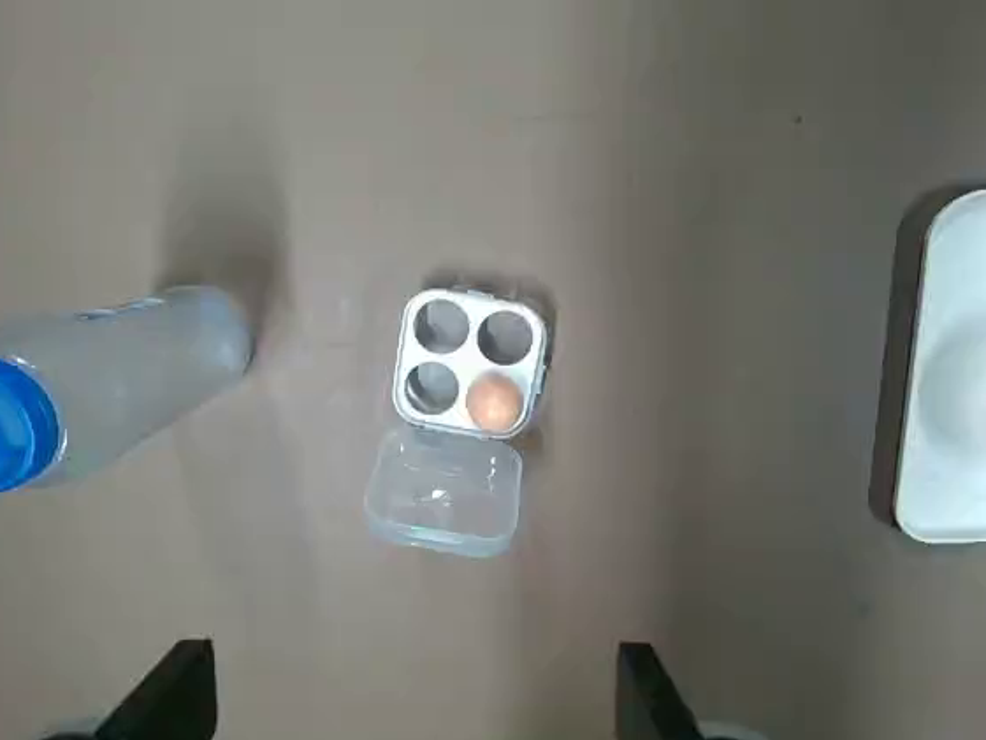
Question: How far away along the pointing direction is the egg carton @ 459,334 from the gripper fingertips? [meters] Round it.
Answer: 0.37

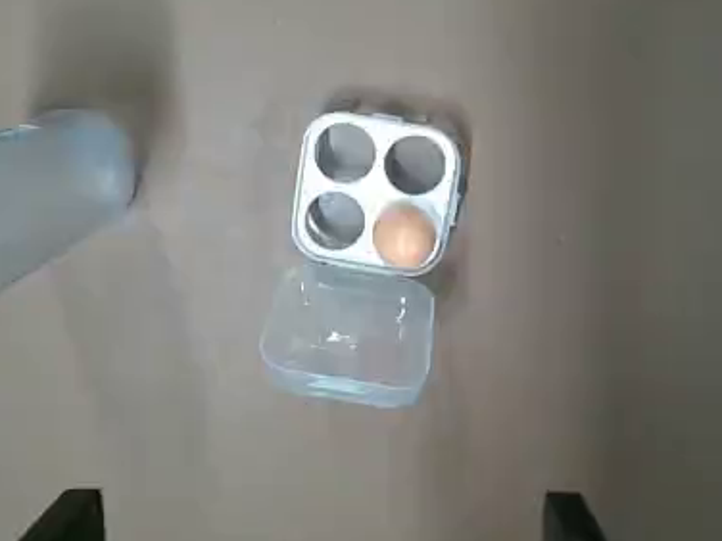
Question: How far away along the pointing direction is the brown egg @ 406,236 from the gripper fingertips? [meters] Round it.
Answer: 0.33

